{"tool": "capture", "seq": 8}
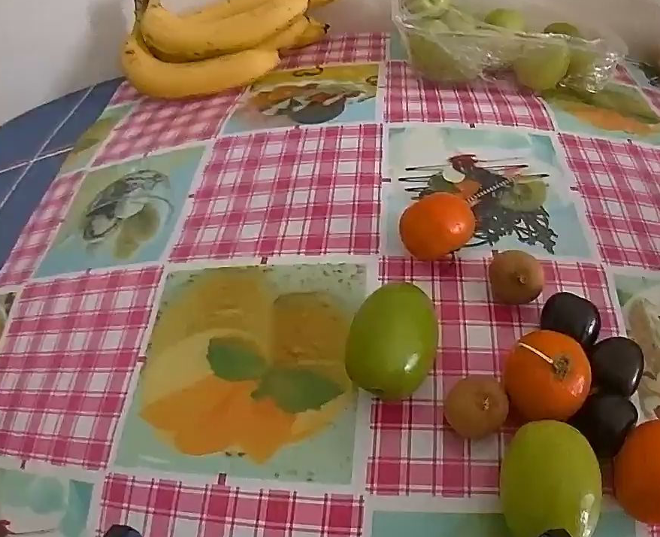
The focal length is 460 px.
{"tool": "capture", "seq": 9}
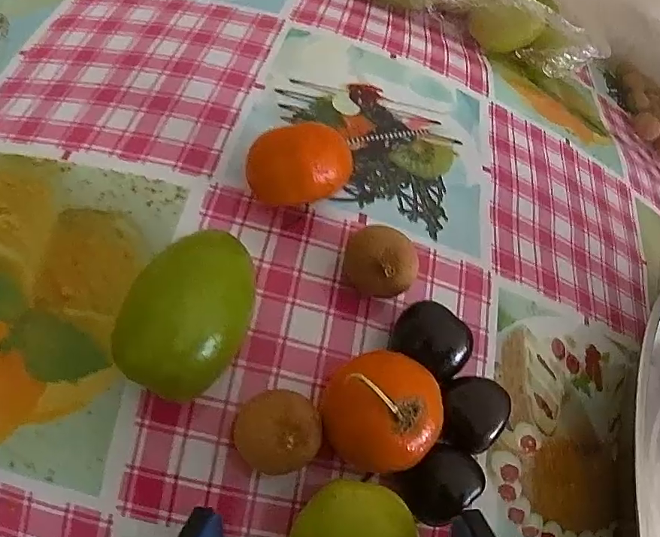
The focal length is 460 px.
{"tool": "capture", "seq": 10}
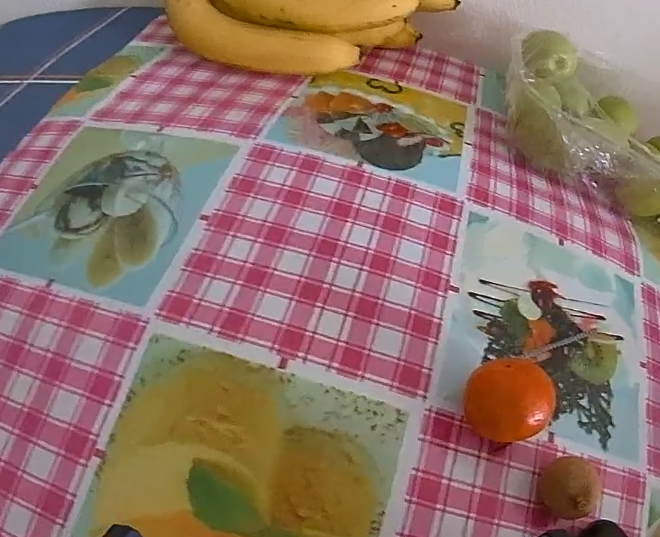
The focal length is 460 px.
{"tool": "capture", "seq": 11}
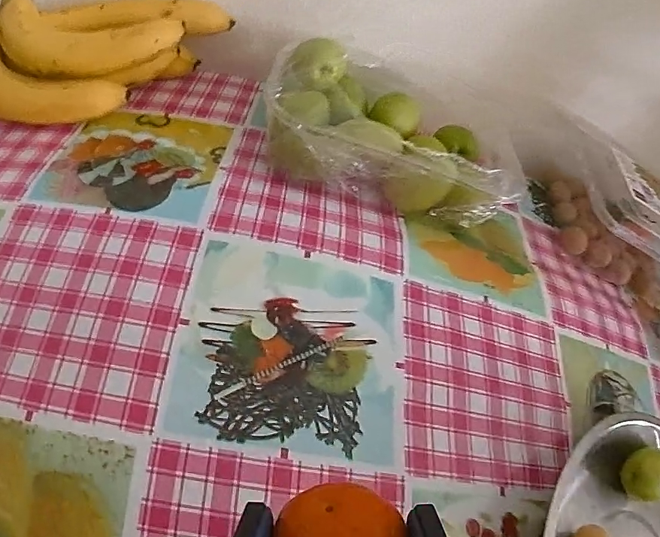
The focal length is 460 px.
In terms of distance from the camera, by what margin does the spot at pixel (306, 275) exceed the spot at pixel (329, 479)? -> Taking the spot at pixel (329, 479) as the reference, the spot at pixel (306, 275) is farther away by 7.0 cm.
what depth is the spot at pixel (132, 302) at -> The spot at pixel (132, 302) is at a depth of 22.4 cm.
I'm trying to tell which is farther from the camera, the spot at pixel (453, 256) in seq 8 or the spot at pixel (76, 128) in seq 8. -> Looking at the spot at pixel (453, 256) in seq 8 and the spot at pixel (76, 128) in seq 8, the one further back is the spot at pixel (76, 128) in seq 8.
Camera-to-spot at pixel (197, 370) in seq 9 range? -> The spot at pixel (197, 370) in seq 9 lies at roughly 11.6 cm from the camera.
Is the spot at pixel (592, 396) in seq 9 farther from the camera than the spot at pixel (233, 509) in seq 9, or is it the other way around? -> Of the pair the spot at pixel (592, 396) in seq 9 and the spot at pixel (233, 509) in seq 9, the one farther out is the spot at pixel (592, 396) in seq 9.
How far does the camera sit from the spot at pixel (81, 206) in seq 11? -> In camera coordinates, the spot at pixel (81, 206) in seq 11 has a depth of 25.2 cm.
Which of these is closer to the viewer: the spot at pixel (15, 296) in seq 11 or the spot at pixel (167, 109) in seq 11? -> Measured from the camera, the closer of the spot at pixel (15, 296) in seq 11 and the spot at pixel (167, 109) in seq 11 is the spot at pixel (15, 296) in seq 11.
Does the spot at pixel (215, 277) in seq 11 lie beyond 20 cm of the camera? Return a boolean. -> true
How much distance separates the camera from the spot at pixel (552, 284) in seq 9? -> The spot at pixel (552, 284) in seq 9 is at a depth of 20.8 cm.
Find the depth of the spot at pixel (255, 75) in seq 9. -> The spot at pixel (255, 75) in seq 9 sits 20.9 cm from the camera.
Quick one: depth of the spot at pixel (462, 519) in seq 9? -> The spot at pixel (462, 519) in seq 9 appears at a camera distance of 9.7 cm.
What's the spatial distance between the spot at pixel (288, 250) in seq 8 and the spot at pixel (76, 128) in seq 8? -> The segment joining the spot at pixel (288, 250) in seq 8 and the spot at pixel (76, 128) in seq 8 has a length of 34.2 cm.
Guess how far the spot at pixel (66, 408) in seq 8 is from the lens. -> By my estimate, the spot at pixel (66, 408) in seq 8 is 21.2 cm from the camera.
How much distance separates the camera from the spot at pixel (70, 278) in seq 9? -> The spot at pixel (70, 278) in seq 9 has a depth from the camera of 14.2 cm.
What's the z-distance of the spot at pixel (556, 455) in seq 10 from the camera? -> The spot at pixel (556, 455) in seq 10 lies at roughly 17.4 cm from the camera.
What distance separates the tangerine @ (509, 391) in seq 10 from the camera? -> By my estimate, the tangerine @ (509, 391) in seq 10 is 15.8 cm from the camera.
